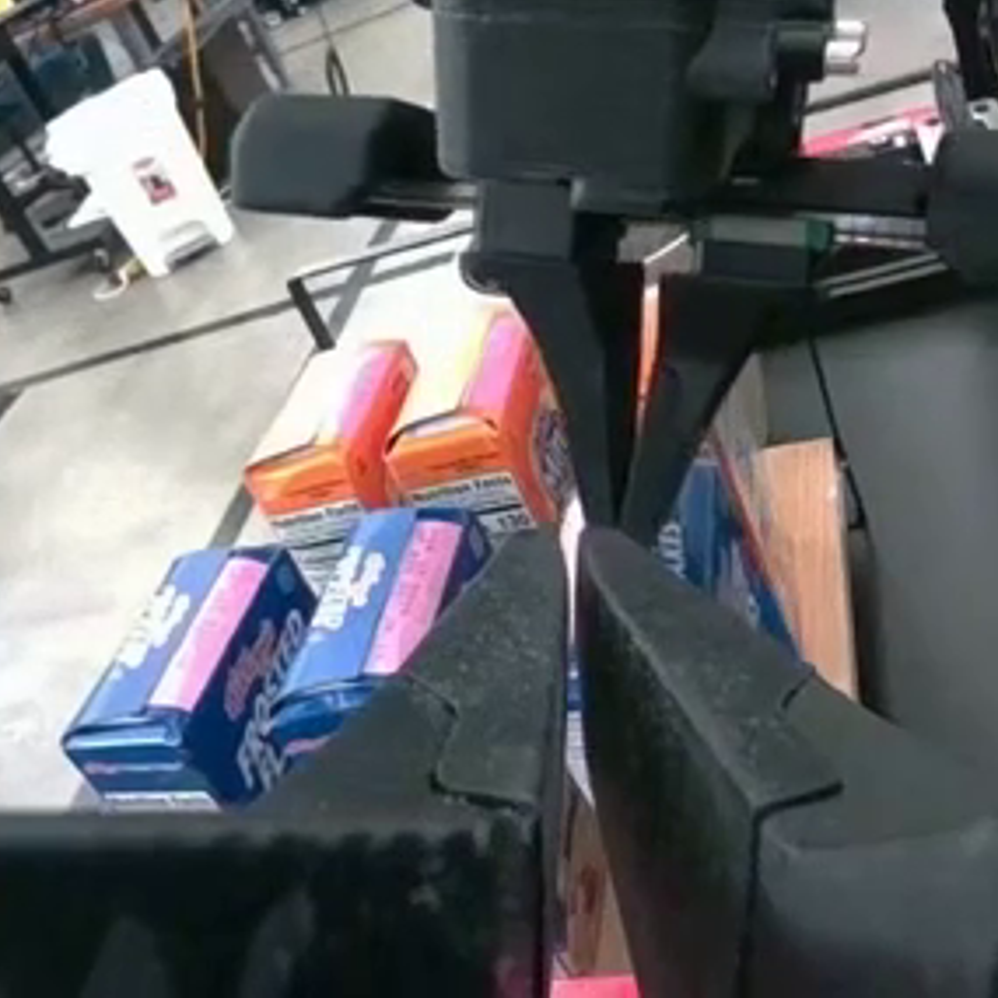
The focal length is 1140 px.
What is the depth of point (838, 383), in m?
0.573
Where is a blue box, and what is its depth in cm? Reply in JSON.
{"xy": [411, 562], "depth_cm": 29.6}
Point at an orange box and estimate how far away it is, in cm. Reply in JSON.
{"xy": [481, 453], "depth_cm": 35.2}
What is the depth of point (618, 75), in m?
0.169
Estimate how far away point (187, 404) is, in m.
3.030
